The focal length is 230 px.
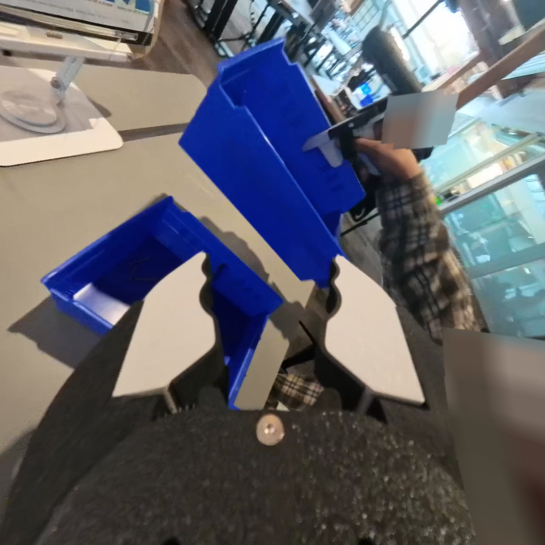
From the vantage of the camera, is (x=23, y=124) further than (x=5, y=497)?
Yes

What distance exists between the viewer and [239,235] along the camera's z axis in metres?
0.601

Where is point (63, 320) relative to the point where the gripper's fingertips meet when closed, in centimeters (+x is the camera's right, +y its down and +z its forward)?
(-27.9, 7.3, 16.2)

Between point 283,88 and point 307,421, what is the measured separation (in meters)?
0.440

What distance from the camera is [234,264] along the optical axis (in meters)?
0.426

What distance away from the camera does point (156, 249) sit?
43.0cm

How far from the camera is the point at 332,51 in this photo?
168.29 inches

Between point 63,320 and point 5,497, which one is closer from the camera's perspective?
point 5,497

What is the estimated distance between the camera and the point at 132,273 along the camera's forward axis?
38.4cm

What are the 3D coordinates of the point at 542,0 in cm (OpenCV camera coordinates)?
(283.3, -285.4, 239.6)

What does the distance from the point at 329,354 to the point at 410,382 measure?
2.2cm

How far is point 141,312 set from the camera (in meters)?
0.083

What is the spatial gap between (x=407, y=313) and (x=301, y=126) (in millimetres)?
394

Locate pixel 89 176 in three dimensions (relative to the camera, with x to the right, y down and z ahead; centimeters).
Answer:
(-32.1, -16.9, 40.1)

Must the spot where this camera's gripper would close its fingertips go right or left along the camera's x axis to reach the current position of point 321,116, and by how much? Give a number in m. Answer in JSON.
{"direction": "right", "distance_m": 0.081}

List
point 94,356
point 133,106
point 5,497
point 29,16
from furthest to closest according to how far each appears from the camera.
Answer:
point 133,106 → point 29,16 → point 5,497 → point 94,356

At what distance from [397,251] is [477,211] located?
4.246 m

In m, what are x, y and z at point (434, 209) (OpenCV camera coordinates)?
(0.258, -0.101, 0.364)

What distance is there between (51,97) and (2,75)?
5.8 centimetres

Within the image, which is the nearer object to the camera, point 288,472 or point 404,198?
point 288,472

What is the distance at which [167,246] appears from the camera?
1.454ft

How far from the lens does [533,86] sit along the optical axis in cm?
481.6

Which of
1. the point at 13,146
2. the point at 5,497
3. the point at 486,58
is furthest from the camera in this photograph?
the point at 486,58

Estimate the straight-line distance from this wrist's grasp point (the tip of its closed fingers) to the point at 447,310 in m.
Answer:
0.393

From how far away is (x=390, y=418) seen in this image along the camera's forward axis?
5.6cm

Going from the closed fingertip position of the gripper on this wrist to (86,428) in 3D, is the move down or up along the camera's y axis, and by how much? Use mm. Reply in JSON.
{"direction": "down", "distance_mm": 45}

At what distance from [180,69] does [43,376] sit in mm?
2602
